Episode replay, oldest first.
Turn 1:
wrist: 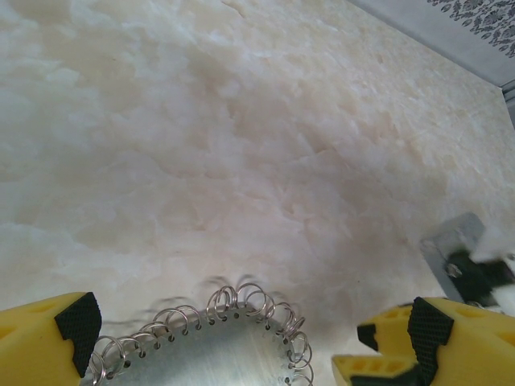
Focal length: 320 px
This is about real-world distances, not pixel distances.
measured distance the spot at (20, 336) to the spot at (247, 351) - 188 millimeters
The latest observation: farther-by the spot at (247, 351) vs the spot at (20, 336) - 162 millimeters
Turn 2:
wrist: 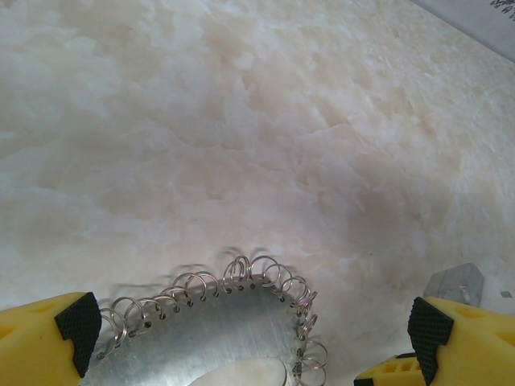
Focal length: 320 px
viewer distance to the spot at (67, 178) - 199 millimeters
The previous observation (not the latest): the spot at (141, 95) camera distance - 250 millimeters
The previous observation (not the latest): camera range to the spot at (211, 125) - 273 millimeters
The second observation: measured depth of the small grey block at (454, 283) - 163 millimeters
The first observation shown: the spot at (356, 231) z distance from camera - 317 millimeters
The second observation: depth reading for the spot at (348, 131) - 332 millimeters
